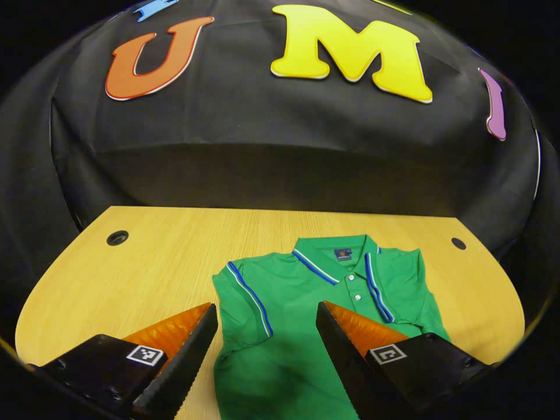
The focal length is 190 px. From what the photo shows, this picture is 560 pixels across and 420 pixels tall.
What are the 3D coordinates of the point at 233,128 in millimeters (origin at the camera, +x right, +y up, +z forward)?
(-87, 177, 317)

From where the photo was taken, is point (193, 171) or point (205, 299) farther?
point (193, 171)

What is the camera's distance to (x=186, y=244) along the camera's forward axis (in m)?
0.319

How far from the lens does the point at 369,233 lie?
0.389m

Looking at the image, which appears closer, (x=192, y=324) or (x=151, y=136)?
(x=192, y=324)

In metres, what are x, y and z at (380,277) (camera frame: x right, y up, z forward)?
(0.172, -0.129, 0.267)

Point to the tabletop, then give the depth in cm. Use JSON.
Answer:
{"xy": [146, 274], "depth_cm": 24.4}

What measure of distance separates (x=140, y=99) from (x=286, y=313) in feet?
1.750

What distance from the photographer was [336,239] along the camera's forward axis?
360mm

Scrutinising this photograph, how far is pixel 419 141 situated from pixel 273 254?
44.3 centimetres

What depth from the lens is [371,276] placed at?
26.5cm

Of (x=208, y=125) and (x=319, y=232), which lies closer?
(x=208, y=125)

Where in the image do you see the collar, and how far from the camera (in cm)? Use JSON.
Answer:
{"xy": [336, 256], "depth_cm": 32.6}

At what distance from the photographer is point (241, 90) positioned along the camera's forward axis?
28.0 cm

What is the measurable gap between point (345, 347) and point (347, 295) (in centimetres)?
19.7

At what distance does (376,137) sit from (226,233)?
0.385 meters

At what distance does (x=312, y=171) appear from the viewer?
14.64 inches

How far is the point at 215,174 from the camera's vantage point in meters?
0.367

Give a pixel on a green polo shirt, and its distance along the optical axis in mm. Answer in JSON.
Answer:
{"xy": [304, 304], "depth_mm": 234}

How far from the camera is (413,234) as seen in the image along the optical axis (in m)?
0.396
